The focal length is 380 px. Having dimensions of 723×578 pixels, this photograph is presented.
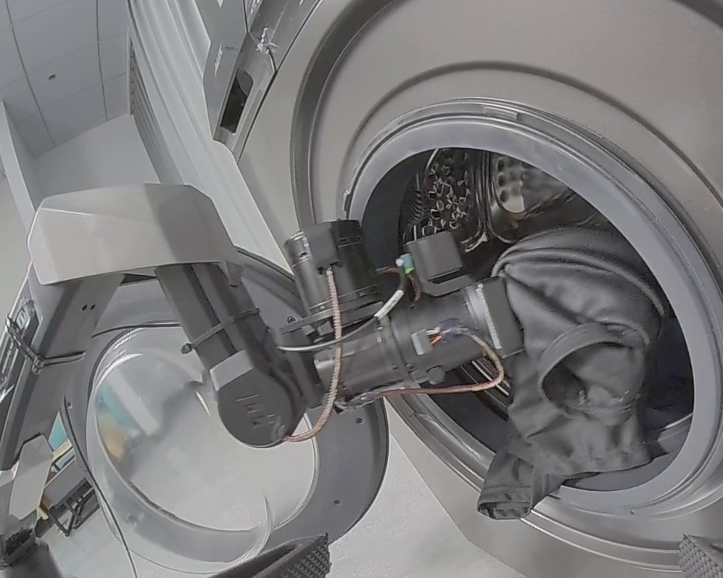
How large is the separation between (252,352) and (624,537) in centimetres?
32.1

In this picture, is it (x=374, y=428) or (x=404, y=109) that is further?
(x=374, y=428)

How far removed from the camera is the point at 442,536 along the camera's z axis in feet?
2.103

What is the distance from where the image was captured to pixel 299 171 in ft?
1.128

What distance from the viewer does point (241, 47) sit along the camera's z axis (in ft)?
0.969

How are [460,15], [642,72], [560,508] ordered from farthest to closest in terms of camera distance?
[560,508] → [460,15] → [642,72]

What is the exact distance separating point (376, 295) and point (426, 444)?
262 millimetres

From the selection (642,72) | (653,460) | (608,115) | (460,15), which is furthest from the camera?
(653,460)

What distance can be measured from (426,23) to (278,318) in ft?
0.980

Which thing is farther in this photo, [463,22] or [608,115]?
[463,22]

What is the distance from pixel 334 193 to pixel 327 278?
0.332 ft

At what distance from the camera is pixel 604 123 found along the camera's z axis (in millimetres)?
122

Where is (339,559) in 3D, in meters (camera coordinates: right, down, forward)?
(-0.088, 0.590, 0.735)

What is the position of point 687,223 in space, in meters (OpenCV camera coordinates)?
(0.119, -0.031, 0.107)

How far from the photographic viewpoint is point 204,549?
0.440 m

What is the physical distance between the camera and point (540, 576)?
15.85 inches

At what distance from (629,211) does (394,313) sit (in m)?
0.156

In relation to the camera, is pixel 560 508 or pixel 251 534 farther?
pixel 251 534

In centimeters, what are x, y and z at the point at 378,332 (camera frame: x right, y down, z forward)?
(1.0, 2.7, 24.4)

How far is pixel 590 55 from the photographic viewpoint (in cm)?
11.3

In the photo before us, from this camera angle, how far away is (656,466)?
17.8 centimetres

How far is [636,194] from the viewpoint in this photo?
11.8cm

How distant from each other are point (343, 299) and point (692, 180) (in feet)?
0.672
